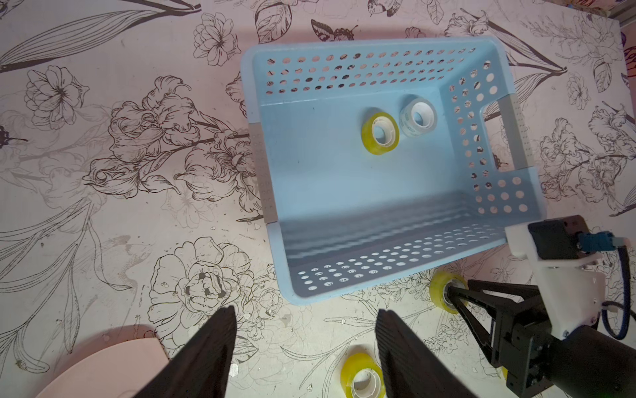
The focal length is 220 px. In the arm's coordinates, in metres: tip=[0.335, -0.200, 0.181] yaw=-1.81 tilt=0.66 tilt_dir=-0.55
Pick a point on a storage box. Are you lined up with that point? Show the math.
Storage box: pixel (343, 68)
Going straight down, the gripper lands at: (283, 280)
Gap right in the picture ~ 0.066 m
Gap up in the picture ~ 0.199 m
Picture right, in the arm's axes = (cos(yaw), sin(yaw)) = (cos(-1.81), sin(-1.81)) = (-0.237, -0.972)
Picture up, in the arm's axes = (-sin(yaw), cos(yaw)) = (0.972, -0.237)
Move = gap right * picture right + gap up * picture up = 0.066 * (-0.237, -0.972) + 0.199 * (0.972, -0.237) = (0.178, -0.111) m
Goal = tip + move = (0.335, -0.200) + (0.178, -0.111) = (0.513, -0.311) m
Length of the move = sqrt(0.178**2 + (-0.111)**2) = 0.210 m
Lined up (within 0.02 m)? 0.210 >= 0.02, so no
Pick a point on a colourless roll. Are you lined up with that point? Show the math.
Colourless roll: pixel (418, 116)
Going straight down, the gripper lands at: (283, 280)
Gap right in the picture ~ 0.195 m
Gap up in the picture ~ 0.183 m
Picture right, in the arm's axes = (cos(yaw), sin(yaw)) = (cos(-1.81), sin(-1.81)) = (-0.237, -0.972)
Picture up, in the arm's axes = (-sin(yaw), cos(yaw)) = (0.972, -0.237)
Move = gap right * picture right + gap up * picture up = 0.195 * (-0.237, -0.972) + 0.183 * (0.972, -0.237) = (0.132, -0.233) m
Goal = tip + move = (0.335, -0.200) + (0.132, -0.233) = (0.467, -0.433) m
Length of the move = sqrt(0.132**2 + (-0.233)**2) = 0.268 m
Lined up (within 0.02 m)? 0.268 >= 0.02, so no
